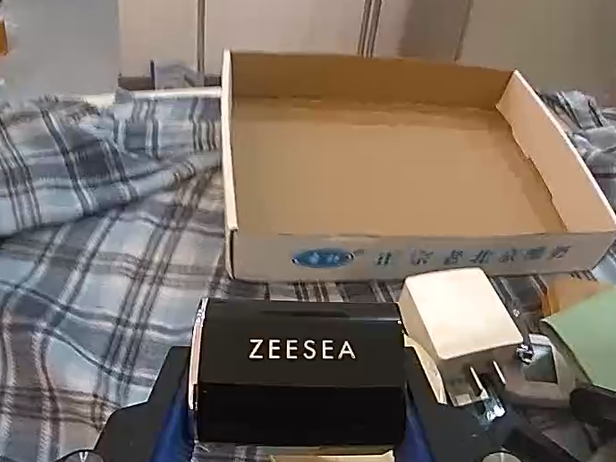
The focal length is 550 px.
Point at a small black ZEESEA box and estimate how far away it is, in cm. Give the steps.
Location: (280, 372)
Edges: (190, 371), (404, 377)
Apparent span = √((404 − 190)² + (377 − 371)²) = 214 px
True span ≈ 4.0 cm
Distance from the camera = focal length × true span / apparent span = 550 × 4.0 / 214 = 10.3 cm
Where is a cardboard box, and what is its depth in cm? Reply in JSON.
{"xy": [359, 170], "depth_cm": 37.1}
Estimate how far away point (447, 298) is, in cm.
24.9
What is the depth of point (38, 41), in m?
2.087
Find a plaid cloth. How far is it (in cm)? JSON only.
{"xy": [2, 275], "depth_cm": 27.1}
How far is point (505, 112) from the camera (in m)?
0.434
